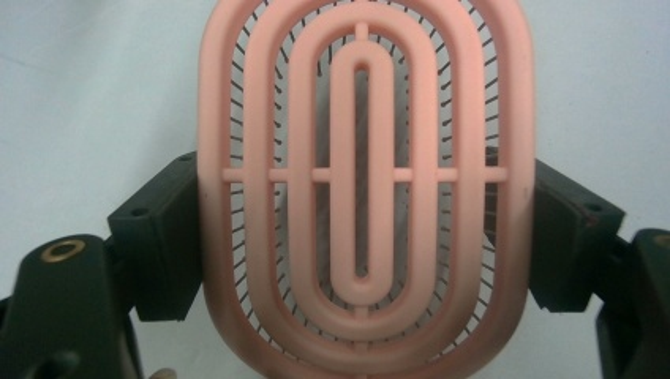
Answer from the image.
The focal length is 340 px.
Query: Taking 6cm as the threshold, is pixel [171, 141] beyond it from the camera? Answer yes or no.
Result: Yes.
Query: Would pixel [109, 79] be more than 20cm from the camera in this shot? Answer yes or no.
Result: No.
Query: Range to pixel [127, 78]? In cm, please.
Result: 12.8
Query: Are the camera and pixel [168, 89] separated by more than 30cm? Answer yes or no.
Result: No.
Query: Quick one: depth of pixel [180, 70]? In cm, please.
Result: 12.7
Query: Please report the distance between the lens and pixel [103, 160]. In cm, please.
Result: 12.7
Query: What's the camera's distance to pixel [525, 346]? In cm, please.
Result: 11.6
